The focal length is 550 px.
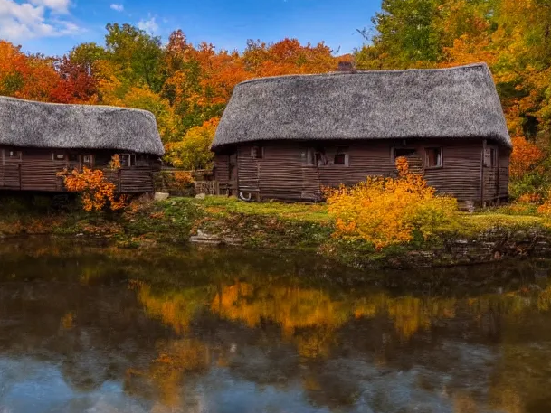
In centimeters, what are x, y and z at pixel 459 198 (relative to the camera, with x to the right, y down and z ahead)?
(855, -38, 2696)

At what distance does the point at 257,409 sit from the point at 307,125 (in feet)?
66.1

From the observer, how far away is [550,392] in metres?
10.1

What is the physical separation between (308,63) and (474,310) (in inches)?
1326

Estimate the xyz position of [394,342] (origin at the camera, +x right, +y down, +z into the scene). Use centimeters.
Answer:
(258, 299, 1251)

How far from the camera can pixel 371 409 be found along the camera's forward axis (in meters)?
9.26

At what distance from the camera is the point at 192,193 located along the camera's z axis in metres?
33.4

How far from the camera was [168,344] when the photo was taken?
471 inches

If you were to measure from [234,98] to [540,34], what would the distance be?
15.8 meters

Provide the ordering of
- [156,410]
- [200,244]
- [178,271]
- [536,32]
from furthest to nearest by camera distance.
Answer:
[536,32] > [200,244] > [178,271] > [156,410]

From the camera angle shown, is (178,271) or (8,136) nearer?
(178,271)

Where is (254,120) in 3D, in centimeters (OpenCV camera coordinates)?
(-111, -446, 2870)

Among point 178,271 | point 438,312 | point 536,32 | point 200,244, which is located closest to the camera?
point 438,312

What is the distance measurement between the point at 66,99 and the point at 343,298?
34.9 m

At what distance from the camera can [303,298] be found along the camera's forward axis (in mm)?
15937

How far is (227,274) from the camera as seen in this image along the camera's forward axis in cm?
1892

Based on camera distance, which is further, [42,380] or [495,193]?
[495,193]

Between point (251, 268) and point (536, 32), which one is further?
point (536, 32)

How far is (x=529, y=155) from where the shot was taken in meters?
32.0

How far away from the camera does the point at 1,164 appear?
83.9ft

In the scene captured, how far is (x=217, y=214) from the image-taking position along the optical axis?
1011 inches

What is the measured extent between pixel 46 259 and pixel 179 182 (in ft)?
45.1

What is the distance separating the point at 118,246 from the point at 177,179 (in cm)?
1041
